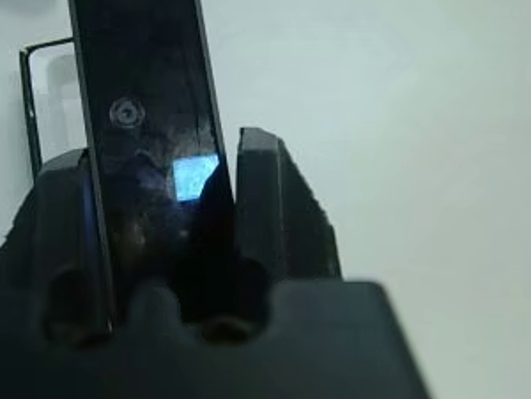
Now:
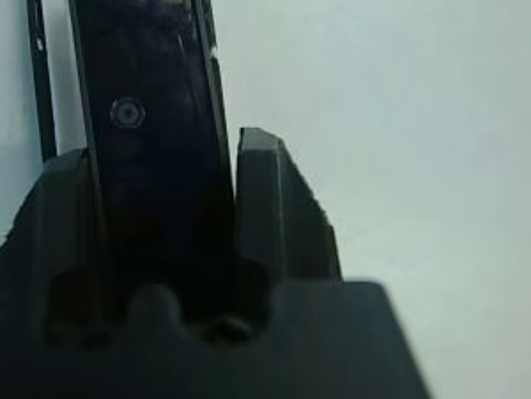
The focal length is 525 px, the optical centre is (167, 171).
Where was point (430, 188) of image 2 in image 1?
[350, 185]
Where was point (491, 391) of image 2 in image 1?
[446, 348]
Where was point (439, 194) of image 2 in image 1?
[358, 188]
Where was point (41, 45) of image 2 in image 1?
[33, 116]
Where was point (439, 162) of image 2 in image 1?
[353, 165]
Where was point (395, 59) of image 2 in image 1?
[302, 98]
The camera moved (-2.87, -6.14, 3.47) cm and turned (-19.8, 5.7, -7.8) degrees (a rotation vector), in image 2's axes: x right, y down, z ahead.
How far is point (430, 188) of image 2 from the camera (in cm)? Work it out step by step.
Match in image 1: (350, 185)
Lens distortion: small
Corrected for the turn = (350, 185) rotated by (19.8, -5.7, 7.8) degrees = (308, 23)
Parallax in y = 23 − 188 = -165 px
Pixels from centre = 23 − 171 = -148 px
Depth = (focal length × move down − pixels from centre × move ahead) / parallax = (525 × (-6.14) − (-148) × 3.47) / (-165) = (-3223.5 − (-513.56)) / (-165) = -2709.94 / (-165) = 16.4 cm
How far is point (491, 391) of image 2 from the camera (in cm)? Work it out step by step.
Match in image 1: (446, 348)
Lens distortion: small
Corrected for the turn = (446, 348) rotated by (19.8, -5.7, 7.8) degrees = (356, 186)
Parallax in y = 186 − 391 = -205 px
Pixels from centre = 186 − 171 = 15 px
Depth = (focal length × move down − pixels from centre × move ahead) / parallax = (525 × (-6.14) − 15 × 3.47) / (-205) = (-3223.5 − 52.05) / (-205) = -3275.55 / (-205) = 16.0 cm
